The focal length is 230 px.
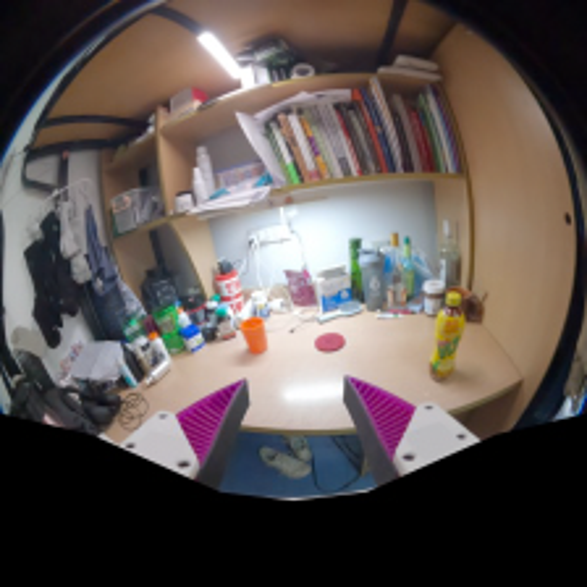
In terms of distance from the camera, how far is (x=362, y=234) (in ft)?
3.213

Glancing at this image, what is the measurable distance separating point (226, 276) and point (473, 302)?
94.7cm

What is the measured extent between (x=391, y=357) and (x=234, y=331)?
0.543 m

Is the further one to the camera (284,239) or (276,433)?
(284,239)

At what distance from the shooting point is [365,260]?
73.4 centimetres

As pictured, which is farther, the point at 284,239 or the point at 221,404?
the point at 284,239

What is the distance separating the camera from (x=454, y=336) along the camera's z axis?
0.369 metres

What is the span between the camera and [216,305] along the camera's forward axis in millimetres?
879

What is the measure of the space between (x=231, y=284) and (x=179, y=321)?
0.275 m

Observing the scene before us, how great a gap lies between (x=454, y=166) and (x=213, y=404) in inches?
31.37

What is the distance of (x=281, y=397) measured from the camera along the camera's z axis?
506 mm

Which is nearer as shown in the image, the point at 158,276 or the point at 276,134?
the point at 276,134

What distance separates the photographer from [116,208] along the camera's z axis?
0.671 meters

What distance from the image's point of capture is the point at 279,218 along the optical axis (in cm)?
100.6

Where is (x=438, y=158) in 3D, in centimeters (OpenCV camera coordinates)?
(45.5, -42.2, 51.6)

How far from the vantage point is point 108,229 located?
71.7cm

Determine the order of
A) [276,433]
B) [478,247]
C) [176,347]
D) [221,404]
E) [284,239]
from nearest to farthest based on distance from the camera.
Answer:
[221,404], [276,433], [478,247], [176,347], [284,239]

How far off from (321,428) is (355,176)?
625 mm

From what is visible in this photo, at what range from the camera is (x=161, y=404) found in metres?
0.499

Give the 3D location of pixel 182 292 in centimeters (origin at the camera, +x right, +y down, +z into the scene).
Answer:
(-52.1, 0.0, 96.9)

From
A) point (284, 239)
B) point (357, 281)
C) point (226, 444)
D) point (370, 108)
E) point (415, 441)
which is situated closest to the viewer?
point (415, 441)

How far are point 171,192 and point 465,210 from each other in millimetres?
1030

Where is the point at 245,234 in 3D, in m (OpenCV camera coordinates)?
(-0.239, -0.276, 1.056)
